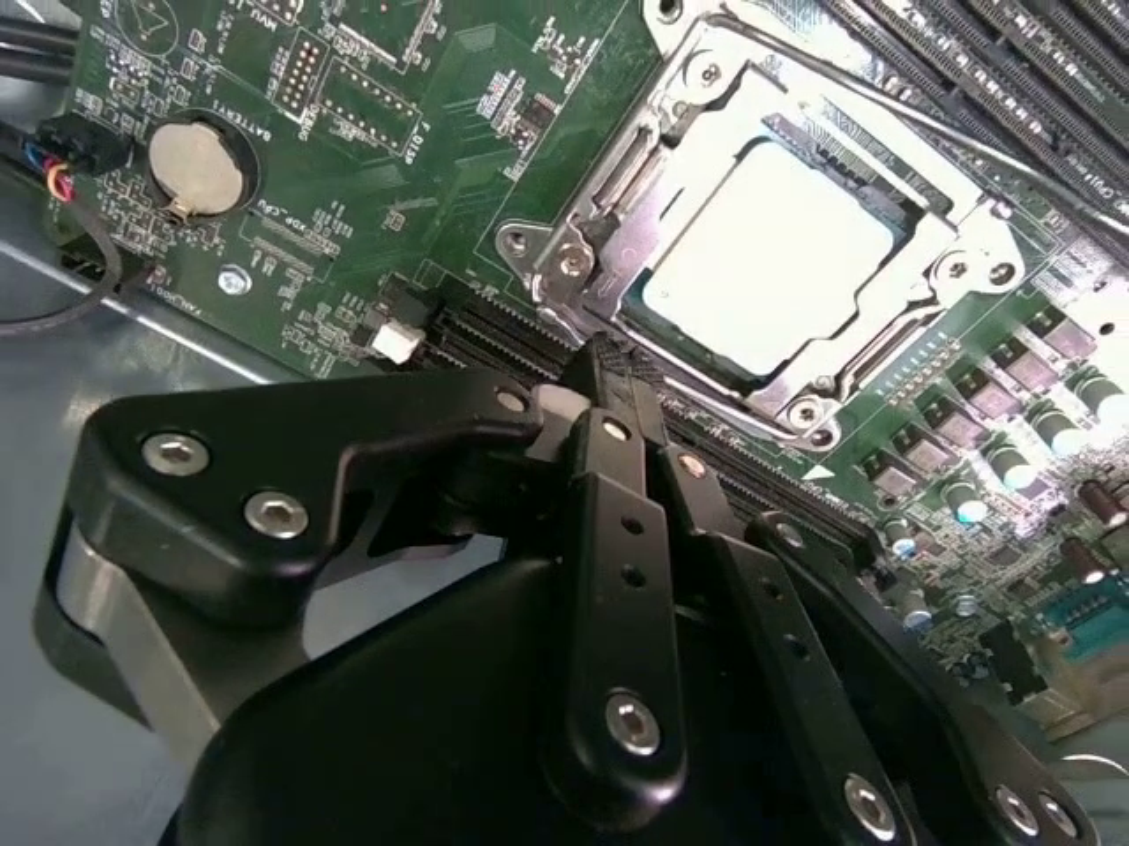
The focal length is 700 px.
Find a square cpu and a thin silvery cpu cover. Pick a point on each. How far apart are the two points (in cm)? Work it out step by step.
Square cpu: pixel (784, 263), depth ≈ 14.9 cm
Thin silvery cpu cover: pixel (706, 97), depth ≈ 13.3 cm
Gap across the image ≈ 3.5 cm
Depth gap = 14.9 - 13.3 = 1.6 cm
Distance = √(gap across the image² + depth gap²) = √(3.5² + 1.6²) = 3.8 cm
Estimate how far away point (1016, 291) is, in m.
0.16
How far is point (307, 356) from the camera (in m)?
0.18
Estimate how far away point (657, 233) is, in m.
0.15
